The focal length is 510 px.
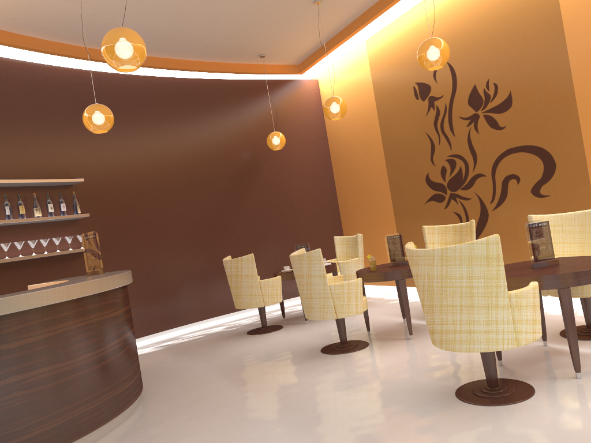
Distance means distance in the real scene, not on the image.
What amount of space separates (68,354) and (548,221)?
135 inches

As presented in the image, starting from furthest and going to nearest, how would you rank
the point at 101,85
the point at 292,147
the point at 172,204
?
the point at 292,147
the point at 172,204
the point at 101,85

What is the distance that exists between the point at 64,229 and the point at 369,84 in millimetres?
4802

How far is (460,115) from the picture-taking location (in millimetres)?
6297

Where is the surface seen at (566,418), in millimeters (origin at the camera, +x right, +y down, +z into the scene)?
(1442, 1049, 2724)

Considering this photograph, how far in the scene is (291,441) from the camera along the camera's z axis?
3000 millimetres

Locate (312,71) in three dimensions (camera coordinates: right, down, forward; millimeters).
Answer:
(295, -2601, 8855)

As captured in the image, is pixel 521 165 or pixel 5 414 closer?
pixel 5 414

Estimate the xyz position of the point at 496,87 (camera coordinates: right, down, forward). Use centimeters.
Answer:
(227, -151, 578)

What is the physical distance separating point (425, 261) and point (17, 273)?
486 cm

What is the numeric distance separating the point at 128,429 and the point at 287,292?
493 centimetres

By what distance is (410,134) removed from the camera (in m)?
7.17

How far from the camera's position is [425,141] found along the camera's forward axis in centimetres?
692

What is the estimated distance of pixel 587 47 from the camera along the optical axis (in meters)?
4.80

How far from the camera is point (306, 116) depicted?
8.94 m

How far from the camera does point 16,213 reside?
5950 mm

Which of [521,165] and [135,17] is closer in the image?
[521,165]

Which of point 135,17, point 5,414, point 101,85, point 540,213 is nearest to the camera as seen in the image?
point 5,414

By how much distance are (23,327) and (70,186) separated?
12.2 feet

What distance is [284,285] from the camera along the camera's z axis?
846 centimetres

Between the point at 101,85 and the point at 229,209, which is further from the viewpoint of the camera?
the point at 229,209

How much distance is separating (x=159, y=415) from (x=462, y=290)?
2.44 metres

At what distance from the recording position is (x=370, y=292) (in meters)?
8.39
